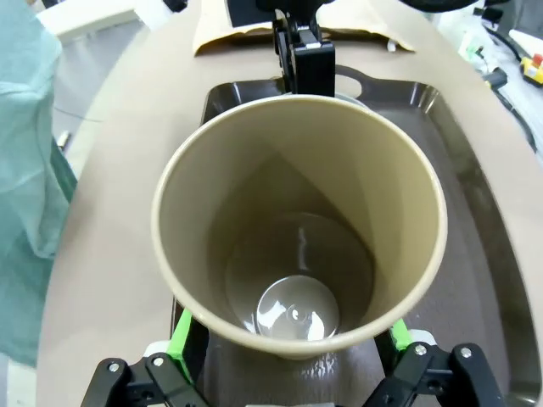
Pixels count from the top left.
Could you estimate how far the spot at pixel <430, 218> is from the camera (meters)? ~0.086 meters.
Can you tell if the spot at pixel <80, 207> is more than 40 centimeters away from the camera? No.
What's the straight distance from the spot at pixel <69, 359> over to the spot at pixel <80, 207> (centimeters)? ~16.2 centimeters.
